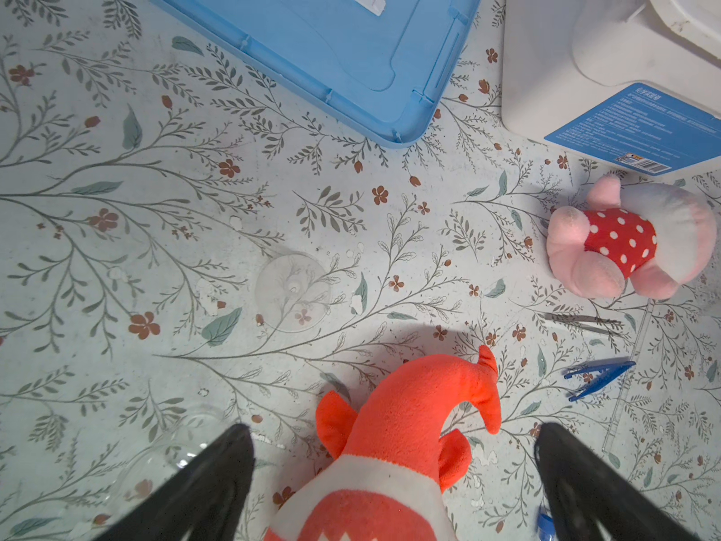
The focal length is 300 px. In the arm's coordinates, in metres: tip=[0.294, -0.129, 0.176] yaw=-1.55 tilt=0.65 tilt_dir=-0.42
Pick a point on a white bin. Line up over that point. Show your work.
White bin: at (672, 89)
Going straight down, the gripper lands at: (332, 356)
Gap right in the image ≈ 0.250 m
Gap up in the image ≈ 0.200 m
Image right, in the arm's axes = (cos(yaw), sin(yaw)) = (cos(-1.55), sin(-1.55)) = (0.021, -1.000)
Image up, in the arm's axes = (-sin(yaw), cos(yaw)) = (1.000, 0.021)
Move = gap right · image right + gap up · image up = 0.250 · (0.021, -1.000) + 0.200 · (1.000, 0.021) = (0.205, -0.246) m
New position = tip + move = (0.294, -0.129) + (0.205, -0.246) = (0.499, -0.375) m
Distance to move = √(0.205² + (-0.246)²) = 0.320 m
Lined up to begin with (within 0.02 m)? 0.320 ≥ 0.02, so no
